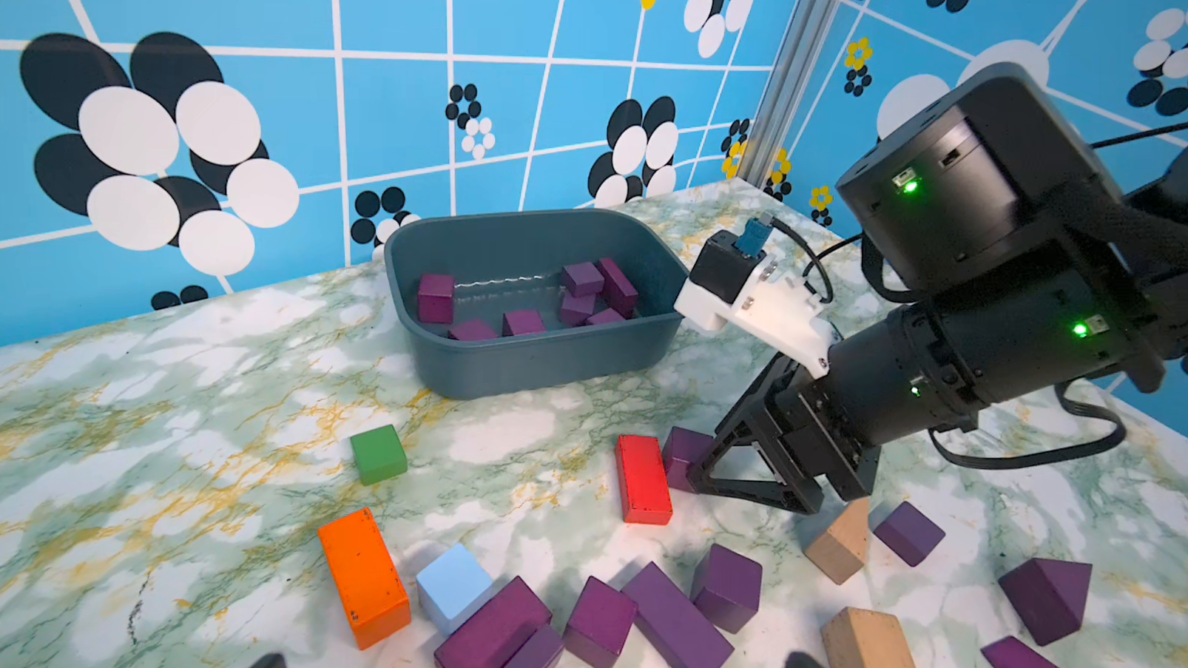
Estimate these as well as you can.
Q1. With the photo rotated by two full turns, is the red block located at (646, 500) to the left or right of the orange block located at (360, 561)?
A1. Right

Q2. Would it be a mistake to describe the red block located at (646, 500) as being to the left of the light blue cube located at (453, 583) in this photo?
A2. Yes

